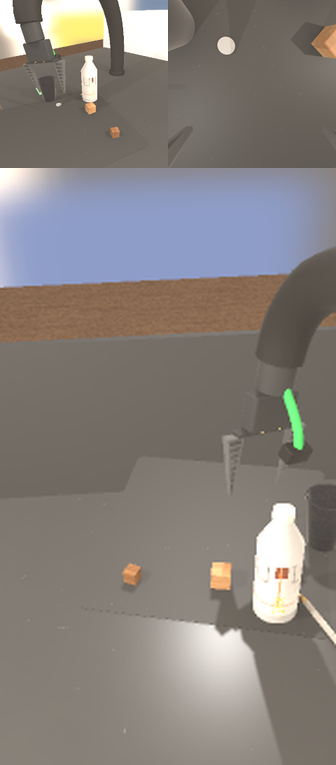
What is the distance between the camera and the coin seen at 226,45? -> 6.7 inches
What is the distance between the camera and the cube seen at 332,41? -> 6.3 inches
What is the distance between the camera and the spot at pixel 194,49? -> 6.6 inches
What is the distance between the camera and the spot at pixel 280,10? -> 6.7 inches
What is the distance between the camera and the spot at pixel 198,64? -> 6.9 inches
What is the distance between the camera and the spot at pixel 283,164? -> 9.6 inches
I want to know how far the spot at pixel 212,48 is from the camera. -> 6.7 inches
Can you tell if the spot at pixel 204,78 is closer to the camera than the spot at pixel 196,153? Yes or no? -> yes
